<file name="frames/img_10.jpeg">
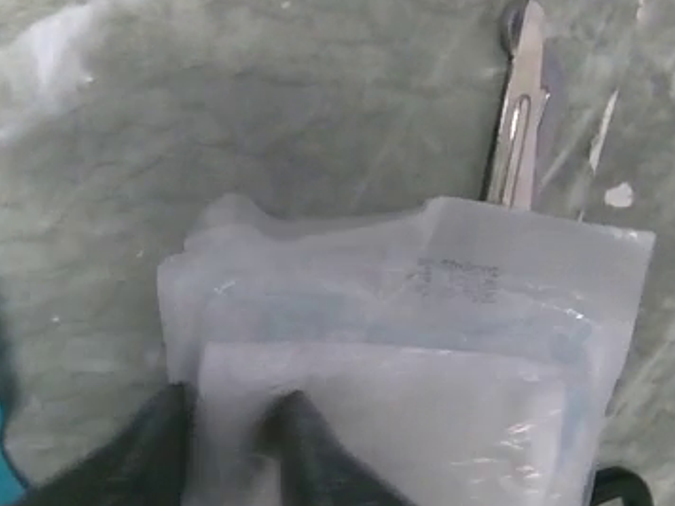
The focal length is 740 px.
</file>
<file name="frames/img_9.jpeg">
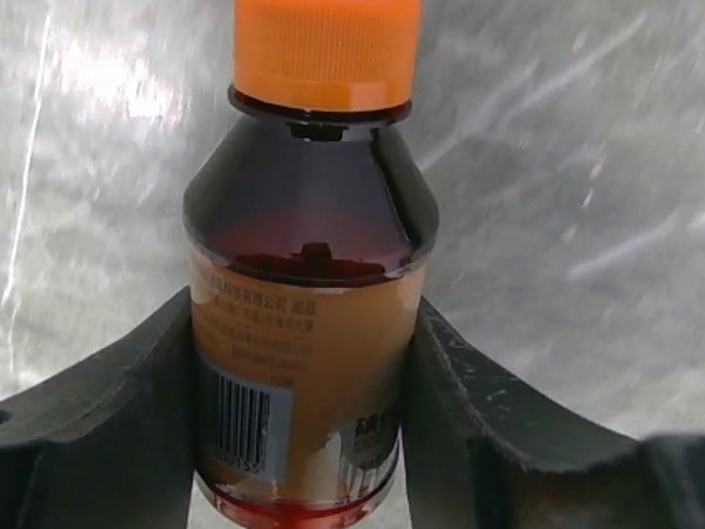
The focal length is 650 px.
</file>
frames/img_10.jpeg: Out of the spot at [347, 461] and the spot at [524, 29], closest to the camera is the spot at [347, 461].
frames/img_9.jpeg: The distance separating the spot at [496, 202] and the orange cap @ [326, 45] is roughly 66 millimetres.
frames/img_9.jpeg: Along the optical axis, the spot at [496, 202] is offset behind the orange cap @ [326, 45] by 53 millimetres.
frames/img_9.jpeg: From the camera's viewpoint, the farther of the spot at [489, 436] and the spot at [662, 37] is the spot at [662, 37].
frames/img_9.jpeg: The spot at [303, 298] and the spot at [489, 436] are 38 millimetres apart.
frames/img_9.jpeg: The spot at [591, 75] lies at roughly 128 millimetres from the camera.
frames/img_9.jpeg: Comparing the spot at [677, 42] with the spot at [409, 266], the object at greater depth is the spot at [677, 42].
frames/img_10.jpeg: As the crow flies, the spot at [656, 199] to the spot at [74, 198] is 126 millimetres.
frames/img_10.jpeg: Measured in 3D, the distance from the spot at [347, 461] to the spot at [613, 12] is 111 millimetres.
